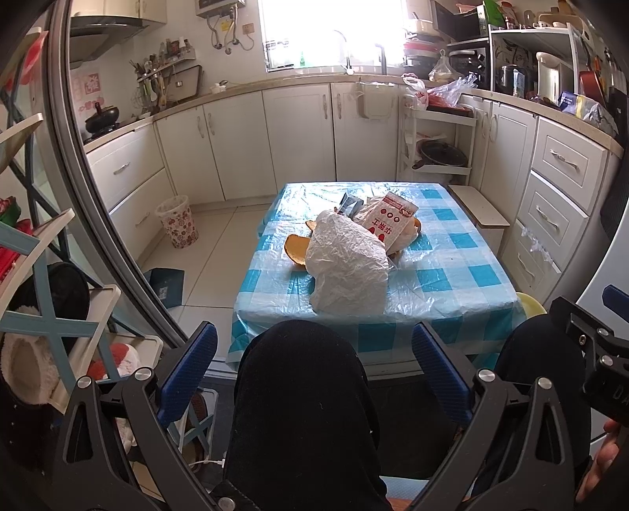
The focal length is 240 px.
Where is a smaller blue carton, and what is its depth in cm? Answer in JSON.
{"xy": [350, 204], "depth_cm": 48.3}
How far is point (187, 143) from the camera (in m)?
1.252
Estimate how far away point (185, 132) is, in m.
1.206
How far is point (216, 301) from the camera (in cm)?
96.2
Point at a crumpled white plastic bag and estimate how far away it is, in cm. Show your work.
Position in the image: (346, 271)
Endpoints: (346, 217), (346, 316)
Apparent size = 316 - 217 = 99 px
Physical size ≈ 15.5 cm
Depth = focal length * physical size / apparent size = 240 * 15.5 / 99 = 37.6 cm
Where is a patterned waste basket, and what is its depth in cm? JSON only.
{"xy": [177, 226], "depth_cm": 119.4}
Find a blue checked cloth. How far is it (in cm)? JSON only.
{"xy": [452, 275], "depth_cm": 38.3}
